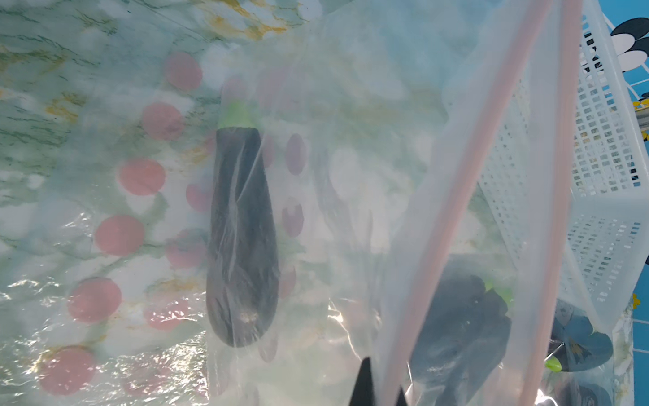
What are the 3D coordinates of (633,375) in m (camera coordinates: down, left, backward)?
(0.322, -0.611, -0.506)

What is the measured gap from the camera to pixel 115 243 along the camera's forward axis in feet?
0.770

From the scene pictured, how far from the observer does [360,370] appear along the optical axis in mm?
86

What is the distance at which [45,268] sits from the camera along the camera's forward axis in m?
0.221

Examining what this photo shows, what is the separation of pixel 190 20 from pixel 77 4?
0.068 metres

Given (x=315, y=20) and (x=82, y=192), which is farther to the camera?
(x=315, y=20)

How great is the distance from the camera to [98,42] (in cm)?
24.1

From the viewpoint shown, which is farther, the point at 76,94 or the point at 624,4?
the point at 624,4

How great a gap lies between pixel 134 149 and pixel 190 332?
132mm

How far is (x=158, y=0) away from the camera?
25.7 cm

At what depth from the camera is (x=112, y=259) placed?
0.233m

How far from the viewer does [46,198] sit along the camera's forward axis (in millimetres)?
224

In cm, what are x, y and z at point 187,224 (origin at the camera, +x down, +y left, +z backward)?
(1.5, 10.2, -25.1)

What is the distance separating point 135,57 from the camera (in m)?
0.249

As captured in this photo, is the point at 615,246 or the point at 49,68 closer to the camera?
the point at 49,68

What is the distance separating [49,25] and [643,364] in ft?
3.296

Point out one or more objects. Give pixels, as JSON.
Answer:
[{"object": "zip-top bag", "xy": [347, 161]}, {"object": "pink zipper strip", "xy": [478, 161]}]

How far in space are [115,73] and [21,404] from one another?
0.204 metres
